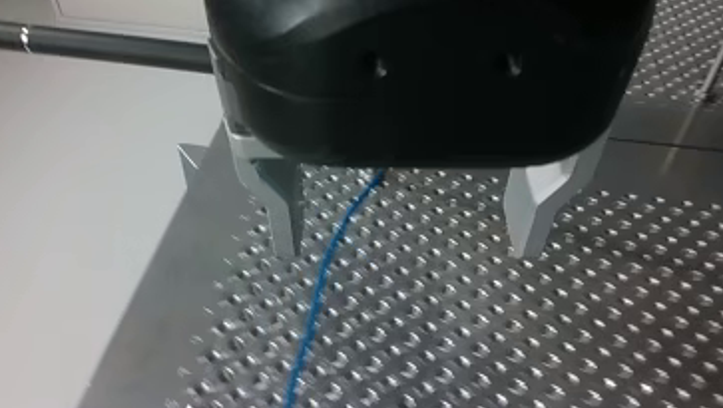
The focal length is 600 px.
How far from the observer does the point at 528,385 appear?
0.337 m

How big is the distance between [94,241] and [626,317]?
48.25 inches

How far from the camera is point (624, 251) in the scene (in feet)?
1.344

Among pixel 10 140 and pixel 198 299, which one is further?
pixel 10 140

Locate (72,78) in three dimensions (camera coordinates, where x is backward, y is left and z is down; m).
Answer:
(-1.735, 0.825, -0.359)

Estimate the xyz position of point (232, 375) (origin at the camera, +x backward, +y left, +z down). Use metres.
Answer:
(-0.339, 0.072, 0.096)

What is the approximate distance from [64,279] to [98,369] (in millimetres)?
1039

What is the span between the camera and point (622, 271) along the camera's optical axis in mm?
397

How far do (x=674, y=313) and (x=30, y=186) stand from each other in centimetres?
144.8

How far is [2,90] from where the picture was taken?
1684 millimetres

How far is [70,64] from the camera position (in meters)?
1.780

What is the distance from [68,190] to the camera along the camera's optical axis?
143.9 centimetres

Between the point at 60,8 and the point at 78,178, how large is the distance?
74.4cm

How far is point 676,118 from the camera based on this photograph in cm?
52.1

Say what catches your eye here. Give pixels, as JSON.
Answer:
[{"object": "blue cable", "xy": [315, 301]}]

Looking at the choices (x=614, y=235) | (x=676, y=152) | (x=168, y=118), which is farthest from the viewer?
(x=168, y=118)

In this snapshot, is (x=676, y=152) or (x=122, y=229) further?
(x=122, y=229)

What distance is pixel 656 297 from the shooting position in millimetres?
383
